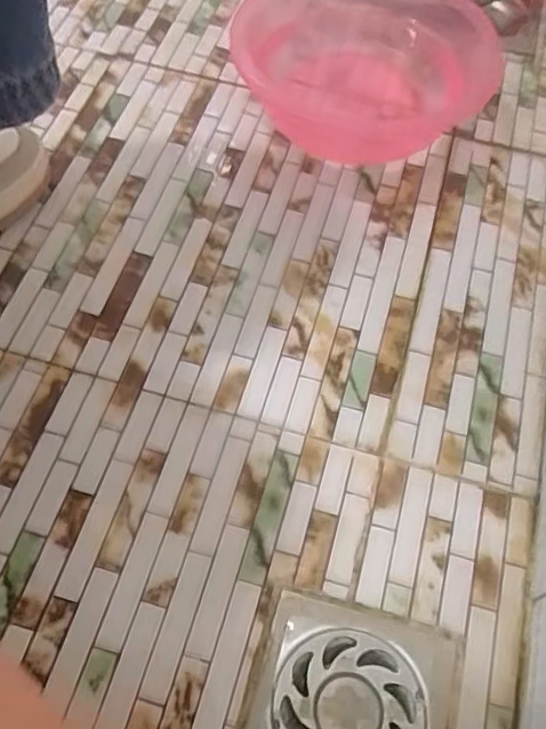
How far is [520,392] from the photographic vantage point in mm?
436

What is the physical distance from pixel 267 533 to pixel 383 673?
0.316ft

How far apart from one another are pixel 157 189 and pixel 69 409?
19.4 cm

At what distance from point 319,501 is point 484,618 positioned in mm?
111

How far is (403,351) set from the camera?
448mm

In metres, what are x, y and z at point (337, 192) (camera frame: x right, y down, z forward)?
(0.050, -0.134, 0.519)

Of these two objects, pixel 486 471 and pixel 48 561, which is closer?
pixel 48 561

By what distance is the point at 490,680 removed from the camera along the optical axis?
34.9 centimetres

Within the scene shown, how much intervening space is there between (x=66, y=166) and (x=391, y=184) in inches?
10.10

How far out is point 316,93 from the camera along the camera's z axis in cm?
54.1

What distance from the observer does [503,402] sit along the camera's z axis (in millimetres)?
430

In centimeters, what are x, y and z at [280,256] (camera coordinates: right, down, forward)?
(0.5, -7.8, 48.2)

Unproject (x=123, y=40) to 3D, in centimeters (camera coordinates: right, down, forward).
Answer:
(-13.5, -29.2, 60.2)

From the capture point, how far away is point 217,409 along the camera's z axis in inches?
16.52

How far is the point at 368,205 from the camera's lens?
1.688ft

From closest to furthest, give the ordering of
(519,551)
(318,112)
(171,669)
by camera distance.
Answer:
(171,669) < (519,551) < (318,112)

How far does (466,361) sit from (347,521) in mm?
141

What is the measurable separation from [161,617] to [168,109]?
0.405 metres

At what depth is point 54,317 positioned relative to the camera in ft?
1.467

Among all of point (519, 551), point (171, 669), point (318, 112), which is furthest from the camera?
point (318, 112)

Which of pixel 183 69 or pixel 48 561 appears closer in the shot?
pixel 48 561

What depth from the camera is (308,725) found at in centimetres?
33.5

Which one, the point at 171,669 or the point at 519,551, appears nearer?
the point at 171,669
